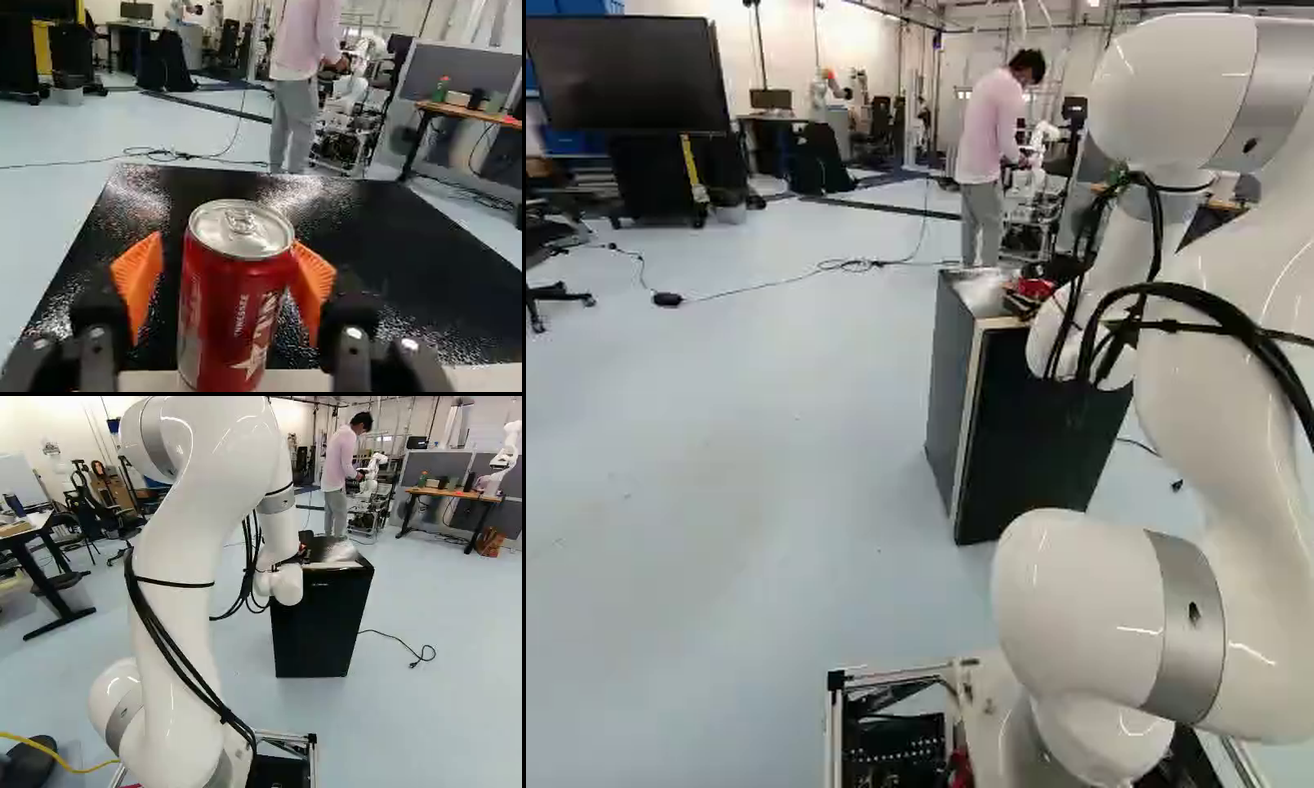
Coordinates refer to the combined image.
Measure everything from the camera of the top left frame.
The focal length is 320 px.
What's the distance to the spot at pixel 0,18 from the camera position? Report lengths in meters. 2.989 meters
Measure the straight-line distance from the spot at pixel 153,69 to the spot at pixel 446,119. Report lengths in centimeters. 437.6 centimeters
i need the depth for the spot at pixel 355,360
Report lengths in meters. 0.117 meters
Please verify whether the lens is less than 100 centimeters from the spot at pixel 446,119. no
